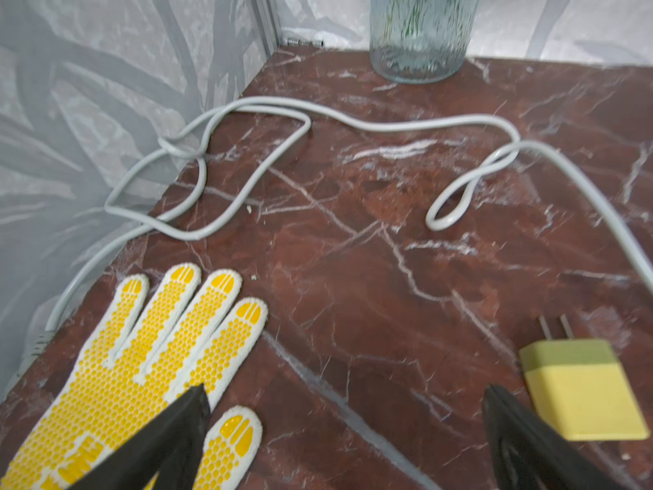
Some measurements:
In the real scene, the yellow charger located at (x=582, y=394) and the yellow glove located at (x=132, y=368) are separated by 27 cm, point to point.
The yellow charger located at (x=582, y=394) is at a depth of 13 cm.
The distance separating pixel (x=560, y=241) and pixel (x=61, y=339) is roughly 39 cm.
